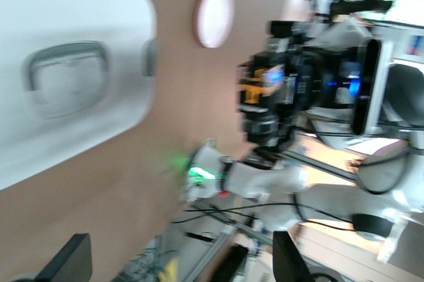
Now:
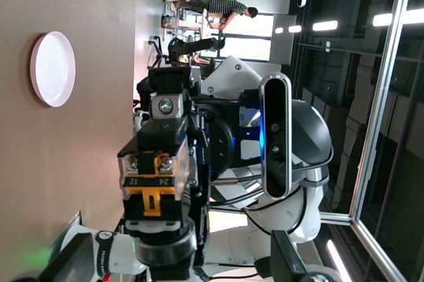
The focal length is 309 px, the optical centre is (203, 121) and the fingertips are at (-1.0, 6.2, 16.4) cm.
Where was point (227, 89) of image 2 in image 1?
[338, 45]
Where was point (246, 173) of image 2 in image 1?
[340, 116]
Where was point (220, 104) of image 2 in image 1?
[326, 54]
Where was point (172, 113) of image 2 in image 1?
[275, 49]
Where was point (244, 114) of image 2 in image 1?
[345, 67]
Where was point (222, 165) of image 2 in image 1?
[314, 99]
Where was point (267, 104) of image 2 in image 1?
[367, 60]
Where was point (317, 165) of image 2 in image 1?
[417, 128]
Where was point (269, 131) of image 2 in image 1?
[363, 81]
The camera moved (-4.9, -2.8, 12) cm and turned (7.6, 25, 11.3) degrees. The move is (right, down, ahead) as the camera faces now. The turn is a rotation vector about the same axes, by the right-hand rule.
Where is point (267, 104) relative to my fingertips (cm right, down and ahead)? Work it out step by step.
Match in image 1: (367, 60)
Lens distortion: small
With the camera's turn undone = (367, 60) rotated by (-7.6, -25, -11.3) degrees = (209, 92)
Disparity in x = 209 - 267 = -58 px
Pixels from centre = 209 - 203 = 6 px
Depth = (focal length × move right - pixels from centre × move ahead) / disparity = (309 × (-4.9) - 6 × 12) / (-58) = (-1514.1 - 72) / (-58) = -1586.1 / (-58) = 27.3 cm
Right of the camera = (x - centre x) × depth / focal length = (267 - 203) × 27.3 / 309 = 5.7 cm
Down from the camera = (y - centre y) × depth / focal length = (104 - 121) × 27.3 / 309 = -1.5 cm
Offset = (right, down, depth) - fingertips = (5.7, -1.5, 27.3) - (-1.0, 6.2, 16.4) = (6.7, -7.7, 10.9) cm
Between the fingers? no
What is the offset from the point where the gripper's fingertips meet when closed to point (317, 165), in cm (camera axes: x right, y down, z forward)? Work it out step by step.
Match in image 1: (417, 128)
Lens distortion: small
With the camera's turn undone = (417, 128) rotated by (-7.6, -25, -11.3) degrees = (258, 142)
Disparity in x = 258 - 317 = -59 px
Pixels from centre = 258 - 203 = 55 px
Depth = (focal length × move right - pixels from centre × move ahead) / disparity = (309 × (-4.9) - 55 × 12) / (-59) = (-1514.1 - 660) / (-59) = -2174.1 / (-59) = 36.8 cm
Right of the camera = (x - centre x) × depth / focal length = (317 - 203) × 36.8 / 309 = 13.6 cm
Down from the camera = (y - centre y) × depth / focal length = (165 - 121) × 36.8 / 309 = 5.2 cm
Offset = (right, down, depth) - fingertips = (13.6, 5.2, 36.8) - (-1.0, 6.2, 16.4) = (14.6, -1.0, 20.4) cm
Between the fingers? no
